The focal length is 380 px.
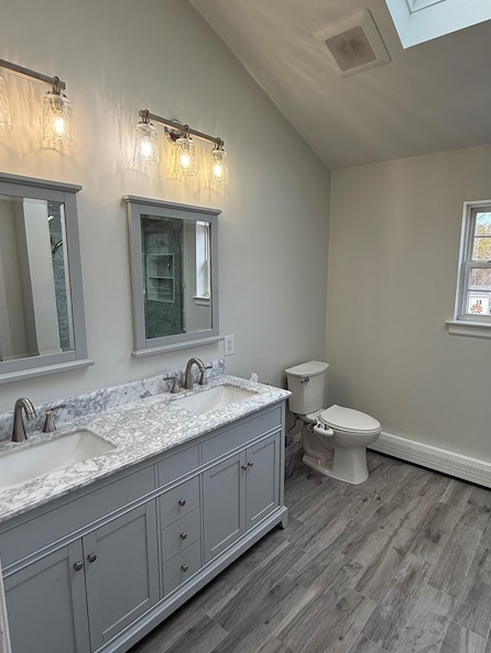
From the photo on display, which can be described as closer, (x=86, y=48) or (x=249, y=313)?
(x=86, y=48)

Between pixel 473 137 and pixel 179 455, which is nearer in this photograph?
pixel 179 455

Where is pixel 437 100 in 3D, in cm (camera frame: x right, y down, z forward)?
(106, -124, 200)

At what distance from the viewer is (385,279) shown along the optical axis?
109 inches

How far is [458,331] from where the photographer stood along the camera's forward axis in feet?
7.98

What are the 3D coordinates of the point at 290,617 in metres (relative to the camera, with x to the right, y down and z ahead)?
(0.20, 1.23, 1.60)

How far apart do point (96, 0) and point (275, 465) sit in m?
2.26

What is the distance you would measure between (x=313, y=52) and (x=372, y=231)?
4.13 ft

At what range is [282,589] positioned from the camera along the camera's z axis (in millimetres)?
1738

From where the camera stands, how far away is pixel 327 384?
3.23 m

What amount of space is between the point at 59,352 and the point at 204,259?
0.87 m

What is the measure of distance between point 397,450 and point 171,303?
2018mm

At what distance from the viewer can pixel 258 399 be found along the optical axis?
76.1 inches

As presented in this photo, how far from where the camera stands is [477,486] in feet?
7.99

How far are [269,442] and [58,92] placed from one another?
1.76 meters

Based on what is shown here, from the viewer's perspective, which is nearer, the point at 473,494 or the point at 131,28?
the point at 131,28

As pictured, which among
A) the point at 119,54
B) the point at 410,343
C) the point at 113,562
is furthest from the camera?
the point at 410,343

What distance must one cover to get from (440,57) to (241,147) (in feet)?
3.65

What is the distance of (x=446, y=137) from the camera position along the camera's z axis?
2255 mm

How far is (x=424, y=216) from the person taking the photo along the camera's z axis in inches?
99.4

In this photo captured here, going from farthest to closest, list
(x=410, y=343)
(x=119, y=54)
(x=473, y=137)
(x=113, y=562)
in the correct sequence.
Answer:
(x=410, y=343)
(x=473, y=137)
(x=119, y=54)
(x=113, y=562)

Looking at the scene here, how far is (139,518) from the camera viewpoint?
1.46m

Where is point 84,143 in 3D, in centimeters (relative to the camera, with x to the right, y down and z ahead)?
(-65, -76, 168)
